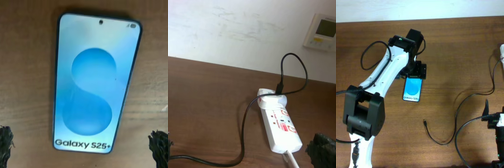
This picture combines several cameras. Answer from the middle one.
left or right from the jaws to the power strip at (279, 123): right
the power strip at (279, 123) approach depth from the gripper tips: 20 cm
